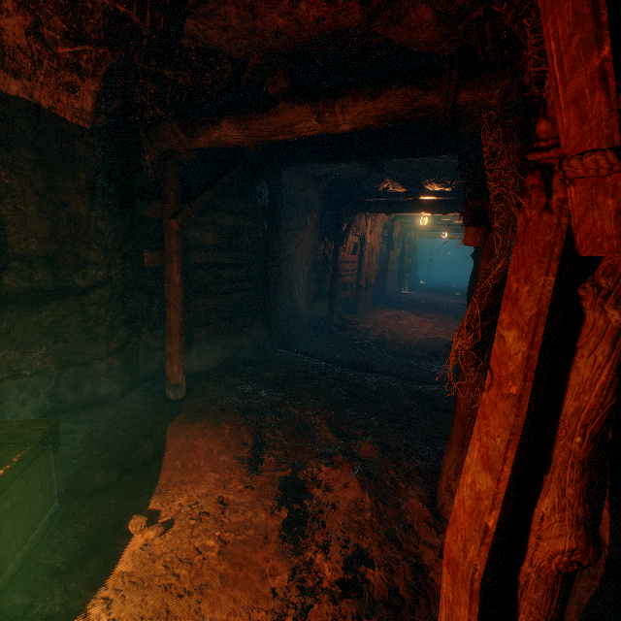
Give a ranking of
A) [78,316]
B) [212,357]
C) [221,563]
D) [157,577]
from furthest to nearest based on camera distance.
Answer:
[212,357] > [78,316] > [221,563] > [157,577]

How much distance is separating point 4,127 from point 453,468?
5537 mm

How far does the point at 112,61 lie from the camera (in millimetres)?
3098

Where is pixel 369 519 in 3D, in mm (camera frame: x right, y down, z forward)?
(559, 1993, 2959)

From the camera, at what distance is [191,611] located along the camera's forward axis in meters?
2.22

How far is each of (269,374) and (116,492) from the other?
3.30 metres

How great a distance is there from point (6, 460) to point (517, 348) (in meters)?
3.22

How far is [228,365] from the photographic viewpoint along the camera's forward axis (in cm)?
656

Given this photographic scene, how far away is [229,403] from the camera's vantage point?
190 inches

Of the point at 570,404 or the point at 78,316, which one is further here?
the point at 78,316

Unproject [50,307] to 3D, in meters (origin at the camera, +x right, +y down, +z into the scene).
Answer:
(-3.30, -0.04, 3.94)

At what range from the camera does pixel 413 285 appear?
2416cm

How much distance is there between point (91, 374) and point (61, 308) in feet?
3.70

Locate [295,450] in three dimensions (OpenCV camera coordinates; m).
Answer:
(-0.19, 1.80, 3.98)

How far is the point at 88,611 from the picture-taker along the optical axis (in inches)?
81.3

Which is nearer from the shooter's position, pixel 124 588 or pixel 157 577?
pixel 124 588

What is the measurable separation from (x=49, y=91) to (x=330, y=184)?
6.87m

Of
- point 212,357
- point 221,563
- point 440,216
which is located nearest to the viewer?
point 221,563

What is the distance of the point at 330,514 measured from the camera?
3.03 metres

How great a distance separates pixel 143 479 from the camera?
11.2 ft

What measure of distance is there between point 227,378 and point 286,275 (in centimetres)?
325

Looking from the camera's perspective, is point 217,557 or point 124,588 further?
point 217,557

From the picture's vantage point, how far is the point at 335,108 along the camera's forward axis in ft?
9.14
